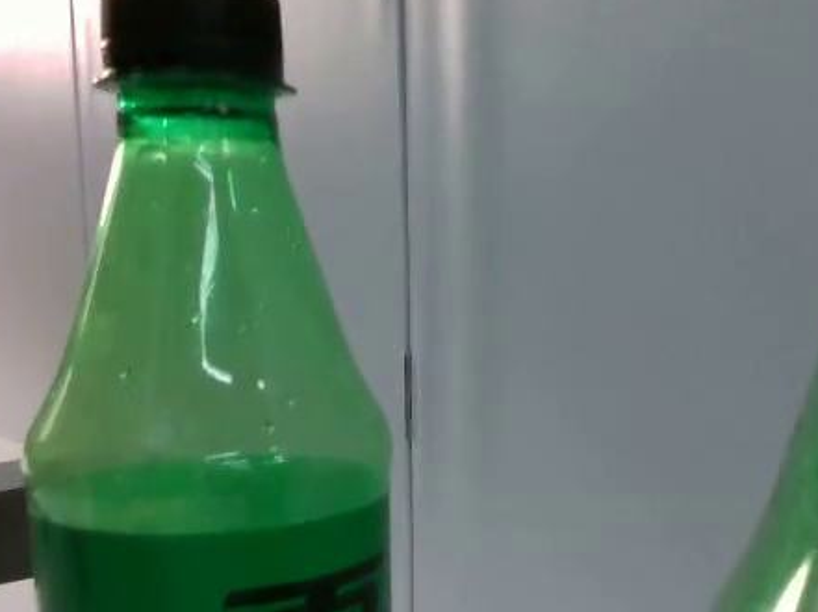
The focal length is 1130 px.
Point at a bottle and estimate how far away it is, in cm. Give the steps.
Pixel: (210, 440)
Opposite edges: (39, 413), (379, 413)
Size in the image = 379 - 39 = 340 px
Physical size ≈ 5.6 cm
Distance from the camera = focal length × physical size / size in the image = 1130 × 5.6 / 340 = 18.6 cm
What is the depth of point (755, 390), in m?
0.403
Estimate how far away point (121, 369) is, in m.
0.183
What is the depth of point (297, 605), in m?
0.184
